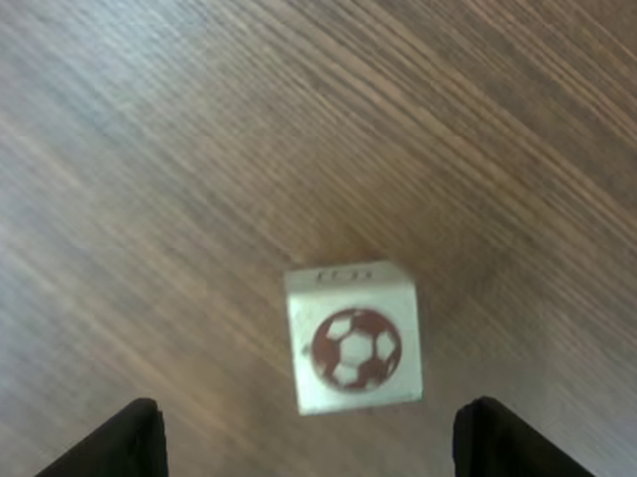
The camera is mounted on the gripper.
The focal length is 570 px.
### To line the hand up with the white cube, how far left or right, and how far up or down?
0.008 m right; 0.000 m up

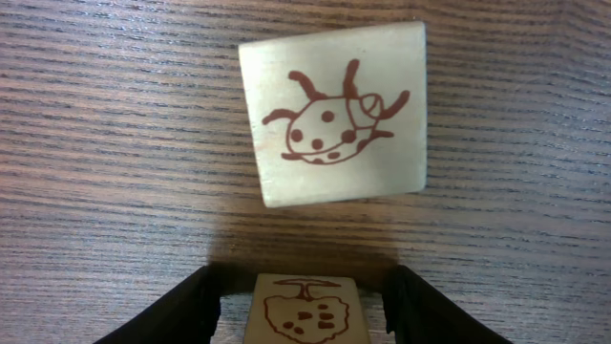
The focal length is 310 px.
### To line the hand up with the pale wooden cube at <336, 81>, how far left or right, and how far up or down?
0.006 m right; 0.063 m up

